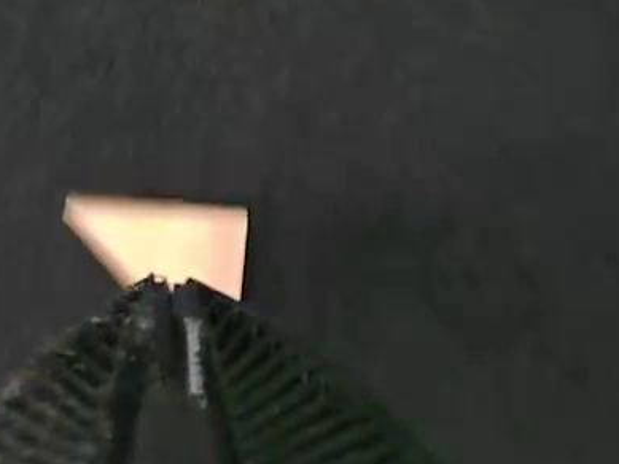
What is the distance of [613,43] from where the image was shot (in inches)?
6.49

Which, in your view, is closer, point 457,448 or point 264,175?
point 264,175

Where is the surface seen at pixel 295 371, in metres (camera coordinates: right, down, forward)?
(-0.002, 0.020, 0.108)

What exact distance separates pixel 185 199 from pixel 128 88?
2.6 centimetres

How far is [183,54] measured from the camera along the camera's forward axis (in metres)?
0.144

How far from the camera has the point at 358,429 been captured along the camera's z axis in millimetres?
96

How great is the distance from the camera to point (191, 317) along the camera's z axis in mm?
121

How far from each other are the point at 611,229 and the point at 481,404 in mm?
49

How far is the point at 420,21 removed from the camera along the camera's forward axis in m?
0.154

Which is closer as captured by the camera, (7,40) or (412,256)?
(7,40)

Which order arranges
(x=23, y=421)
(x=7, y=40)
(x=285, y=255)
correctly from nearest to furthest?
1. (x=23, y=421)
2. (x=7, y=40)
3. (x=285, y=255)

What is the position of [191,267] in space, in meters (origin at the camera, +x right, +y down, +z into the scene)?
(-0.025, 0.008, 0.151)

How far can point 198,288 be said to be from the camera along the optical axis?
12.7cm

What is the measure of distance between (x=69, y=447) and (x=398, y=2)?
4.32 inches

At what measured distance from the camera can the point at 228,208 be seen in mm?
152

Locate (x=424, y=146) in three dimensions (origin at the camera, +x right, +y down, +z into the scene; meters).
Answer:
(0.024, -0.018, 0.159)

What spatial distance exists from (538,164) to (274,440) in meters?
0.099

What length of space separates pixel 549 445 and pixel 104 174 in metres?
0.120

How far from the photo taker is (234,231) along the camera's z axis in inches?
5.99

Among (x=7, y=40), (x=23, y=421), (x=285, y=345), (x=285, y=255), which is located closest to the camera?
(x=23, y=421)

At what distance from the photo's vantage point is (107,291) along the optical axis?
14.9 cm

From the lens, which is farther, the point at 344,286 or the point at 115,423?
the point at 344,286

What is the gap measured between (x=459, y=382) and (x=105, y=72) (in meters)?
0.104
